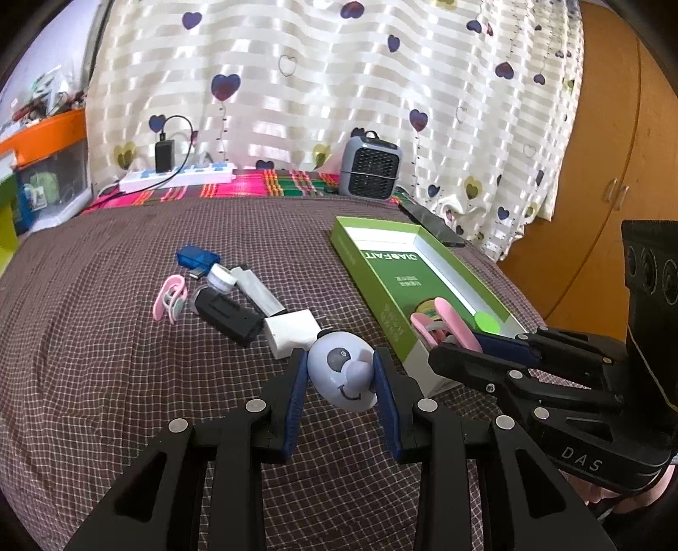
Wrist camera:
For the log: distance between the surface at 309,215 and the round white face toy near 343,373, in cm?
33.4 centimetres
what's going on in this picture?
A black two-jaw gripper holds a small round toy over a cloth-covered surface with an open box and a cluster of small items, while another gripper on the right holds something pink.
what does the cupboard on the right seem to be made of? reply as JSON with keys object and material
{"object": "cupboard", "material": "wood"}
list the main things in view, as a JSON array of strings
["white round toy with a face", "green and white open box", "pink and white clip-like items", "black gripper jaws", "small blue item", "white adapter-like block", "small black item", "grey portable device with a grille", "power strip", "black plug-in adapter with cable", "checked cloth", "curtain", "wooden cupboard", "orange and clear storage bin"]
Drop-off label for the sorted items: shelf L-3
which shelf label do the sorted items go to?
The sorted items go to shelf L-3.
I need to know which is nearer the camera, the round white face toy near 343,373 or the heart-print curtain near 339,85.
The round white face toy
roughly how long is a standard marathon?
A standard marathon is about 42.2 km long.
